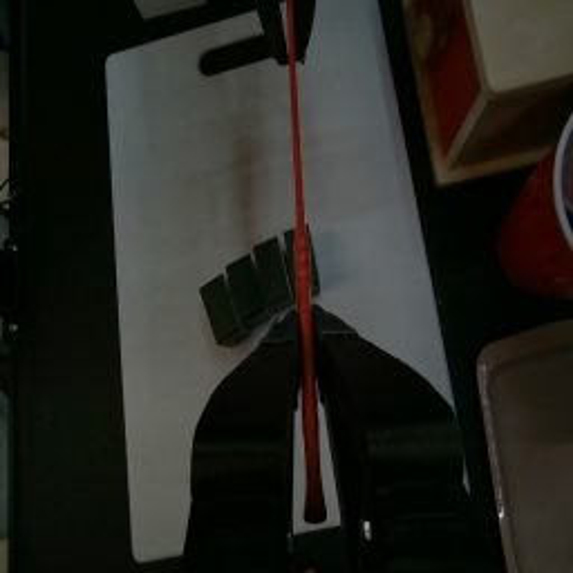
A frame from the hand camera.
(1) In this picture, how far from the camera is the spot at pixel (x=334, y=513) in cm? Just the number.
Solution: 27.2
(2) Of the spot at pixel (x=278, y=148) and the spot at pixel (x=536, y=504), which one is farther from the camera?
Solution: spot at pixel (x=278, y=148)
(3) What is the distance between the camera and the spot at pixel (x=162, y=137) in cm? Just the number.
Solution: 34.6
